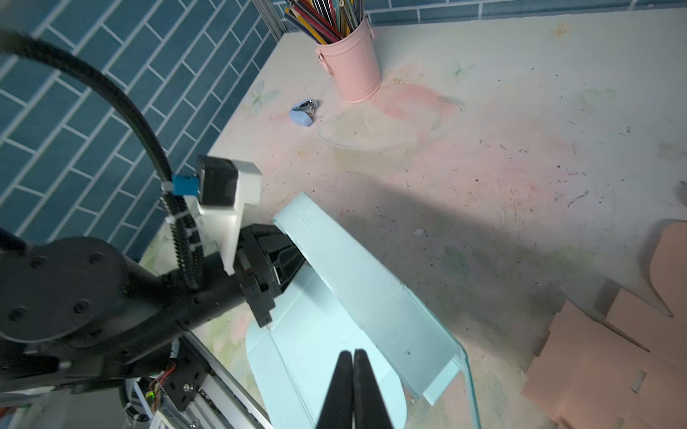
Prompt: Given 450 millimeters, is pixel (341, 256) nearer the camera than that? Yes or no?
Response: yes

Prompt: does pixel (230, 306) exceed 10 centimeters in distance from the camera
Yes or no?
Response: yes

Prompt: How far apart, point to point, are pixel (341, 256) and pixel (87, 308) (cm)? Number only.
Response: 15

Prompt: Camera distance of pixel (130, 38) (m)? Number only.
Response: 0.50

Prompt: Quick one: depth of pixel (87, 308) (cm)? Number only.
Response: 14

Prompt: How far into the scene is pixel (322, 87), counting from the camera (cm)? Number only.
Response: 55

